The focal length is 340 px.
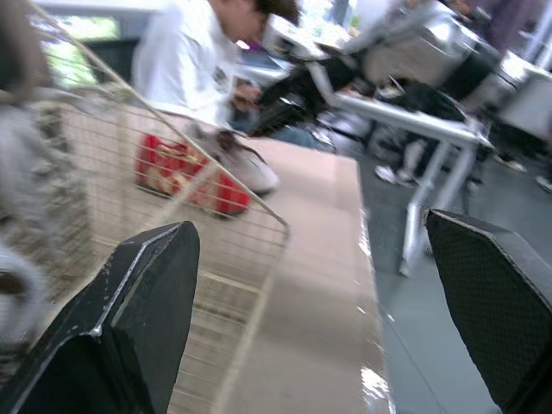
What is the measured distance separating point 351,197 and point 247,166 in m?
0.180

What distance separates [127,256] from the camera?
68mm

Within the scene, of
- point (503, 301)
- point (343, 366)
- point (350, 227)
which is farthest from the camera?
point (350, 227)

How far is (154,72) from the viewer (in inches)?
33.78

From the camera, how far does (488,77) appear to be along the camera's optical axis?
0.304 metres

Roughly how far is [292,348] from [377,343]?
81 mm

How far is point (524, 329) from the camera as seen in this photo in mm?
62

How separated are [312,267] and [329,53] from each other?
0.751 ft

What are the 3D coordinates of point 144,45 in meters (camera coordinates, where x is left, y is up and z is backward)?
(0.350, 0.421, -0.872)

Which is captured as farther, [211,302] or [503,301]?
[211,302]

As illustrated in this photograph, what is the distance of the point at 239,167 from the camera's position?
1.510 ft

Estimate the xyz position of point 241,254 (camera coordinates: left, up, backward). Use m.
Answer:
(0.041, -0.051, -0.372)

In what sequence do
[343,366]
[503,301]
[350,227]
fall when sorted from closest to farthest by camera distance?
[503,301] < [343,366] < [350,227]

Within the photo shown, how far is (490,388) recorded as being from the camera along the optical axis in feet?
0.240

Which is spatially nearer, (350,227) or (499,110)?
(499,110)

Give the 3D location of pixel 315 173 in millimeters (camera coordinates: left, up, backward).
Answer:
(-64, 59, -596)

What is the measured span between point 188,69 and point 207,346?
77.9 centimetres

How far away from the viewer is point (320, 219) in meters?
0.464

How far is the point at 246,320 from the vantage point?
30.0 centimetres

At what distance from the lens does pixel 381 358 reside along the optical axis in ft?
0.968

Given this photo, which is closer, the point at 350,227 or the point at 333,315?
the point at 333,315

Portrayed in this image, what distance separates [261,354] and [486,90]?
1.009 ft

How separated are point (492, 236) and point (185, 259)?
7.2 cm
